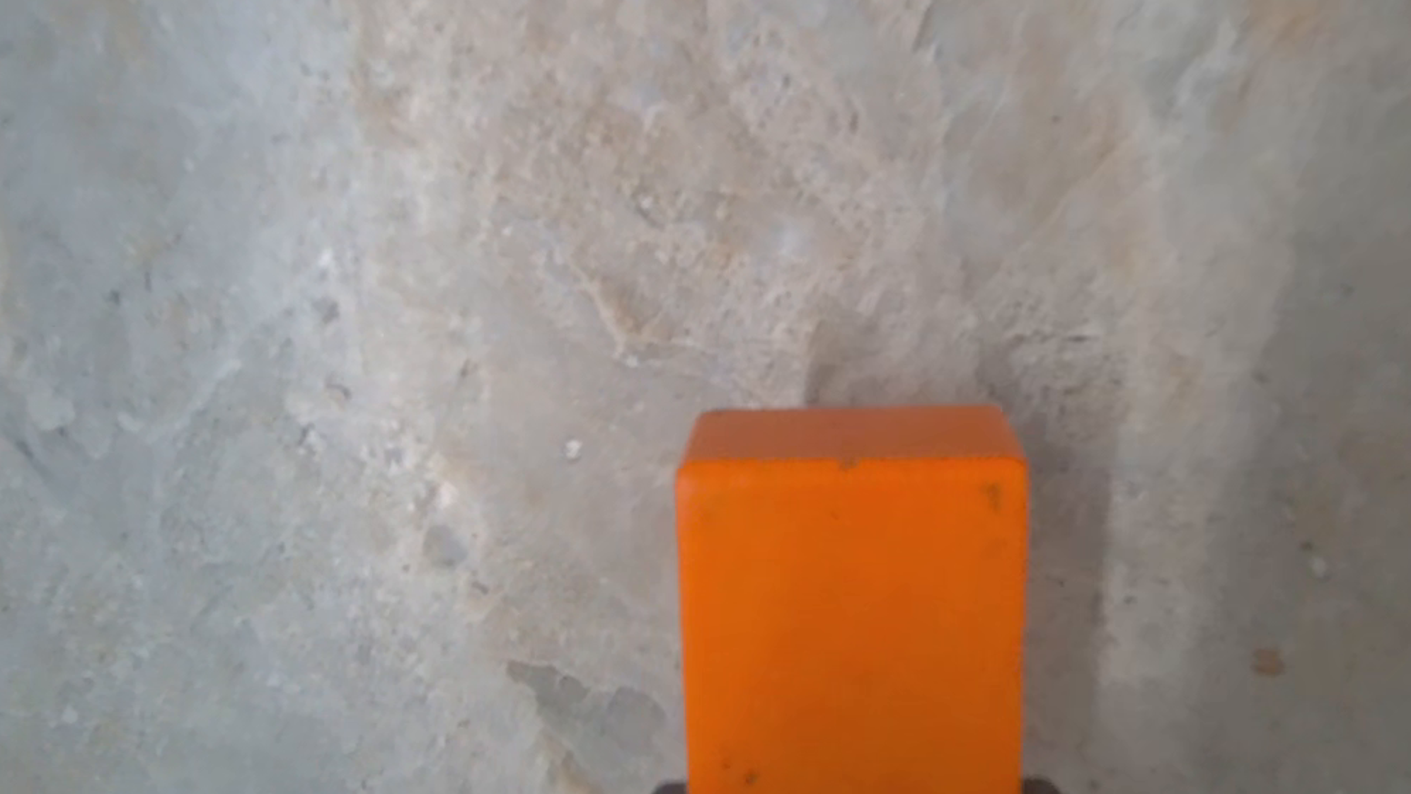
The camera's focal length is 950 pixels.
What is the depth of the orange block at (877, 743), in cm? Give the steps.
Actual size ≈ 2.8 cm
Opposite edges: (689, 743), (1019, 743)
Size in the image = 1019 − 689 = 330 px
Depth = focal length × actual size ÷ size in the image = 950 × 2.8 ÷ 330 = 8.1 cm
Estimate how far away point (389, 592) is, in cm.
11.2
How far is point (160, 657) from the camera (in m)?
0.113
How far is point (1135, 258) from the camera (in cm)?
10.8
